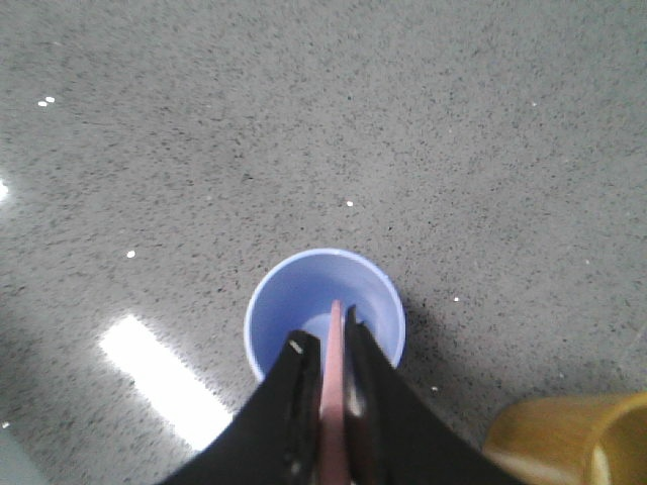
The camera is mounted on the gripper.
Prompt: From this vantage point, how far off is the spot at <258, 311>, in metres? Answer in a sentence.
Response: The camera sees the spot at <258, 311> at a depth of 0.250 m.

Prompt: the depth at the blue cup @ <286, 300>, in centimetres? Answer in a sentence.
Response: The camera is separated from the blue cup @ <286, 300> by 28.3 cm.

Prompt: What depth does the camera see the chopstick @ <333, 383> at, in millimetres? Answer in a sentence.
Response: Seen from the camera, the chopstick @ <333, 383> lies at a depth of 97 mm.

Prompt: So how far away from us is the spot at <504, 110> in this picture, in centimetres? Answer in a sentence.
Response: The spot at <504, 110> lies at roughly 40.6 cm from the camera.

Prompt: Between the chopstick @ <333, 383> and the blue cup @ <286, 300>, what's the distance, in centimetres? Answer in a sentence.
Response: The real-world distance between the chopstick @ <333, 383> and the blue cup @ <286, 300> is approximately 18.8 cm.

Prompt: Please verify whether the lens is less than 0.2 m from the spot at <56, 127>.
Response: Nope

